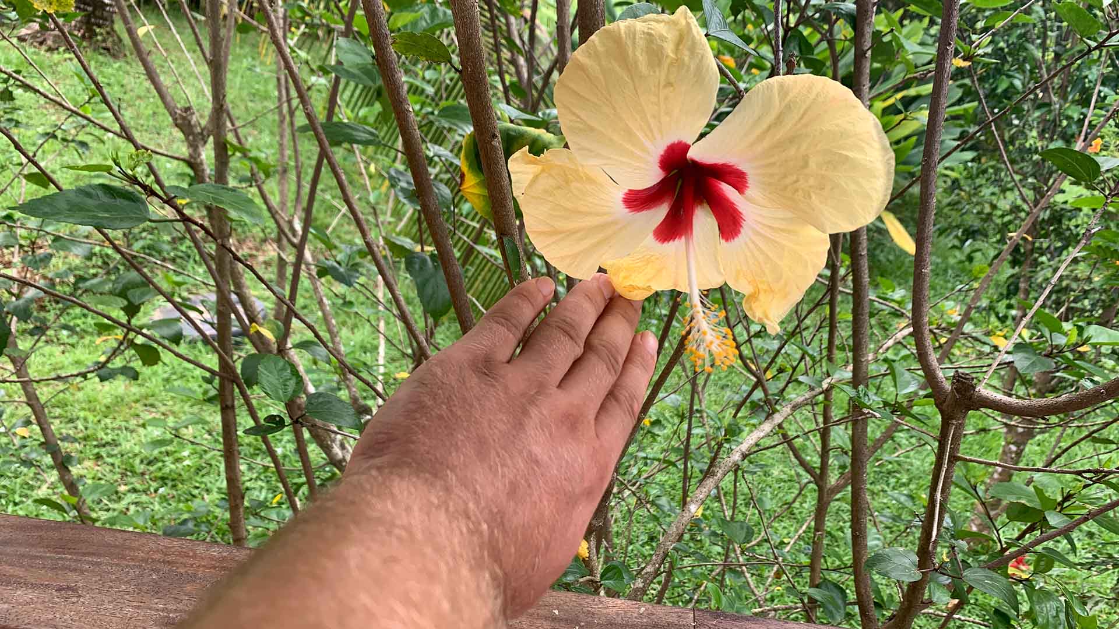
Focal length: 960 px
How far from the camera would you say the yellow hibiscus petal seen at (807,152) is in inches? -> 16.1 inches.
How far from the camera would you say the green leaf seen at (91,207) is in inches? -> 21.3 inches.
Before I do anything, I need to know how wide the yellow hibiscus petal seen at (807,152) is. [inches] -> 2.9 inches.
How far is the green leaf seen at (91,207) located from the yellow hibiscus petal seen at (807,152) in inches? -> 15.4 inches.
